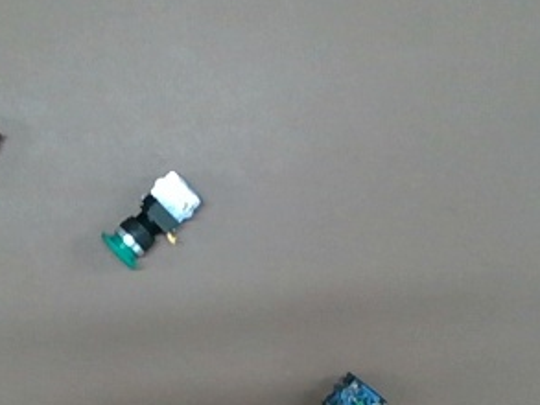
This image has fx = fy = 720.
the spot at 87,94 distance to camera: 562 millimeters
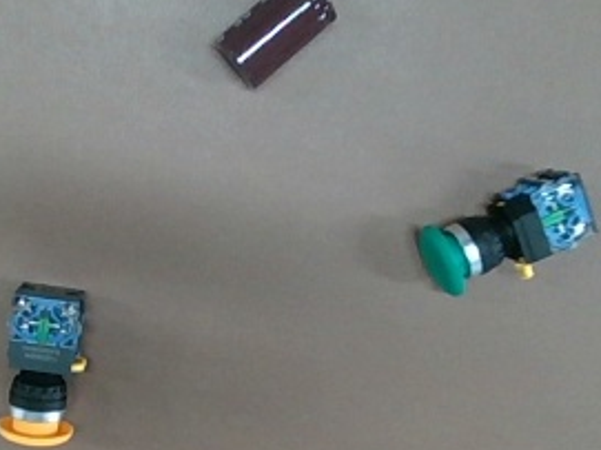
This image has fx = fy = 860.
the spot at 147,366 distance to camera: 446 millimeters
